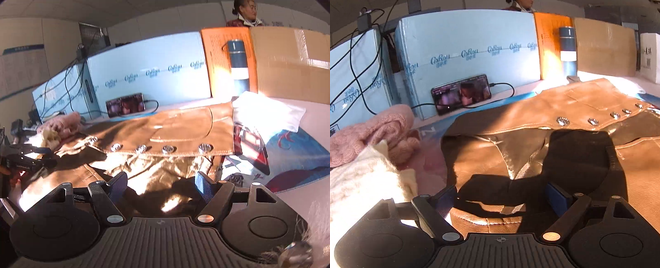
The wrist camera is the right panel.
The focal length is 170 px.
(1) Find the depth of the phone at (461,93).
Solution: 439mm.
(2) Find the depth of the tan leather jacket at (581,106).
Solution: 310mm.
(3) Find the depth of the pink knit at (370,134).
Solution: 189mm.
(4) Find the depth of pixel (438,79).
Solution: 405mm.
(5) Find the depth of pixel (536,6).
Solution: 3889mm.
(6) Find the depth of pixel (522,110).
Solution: 325mm.
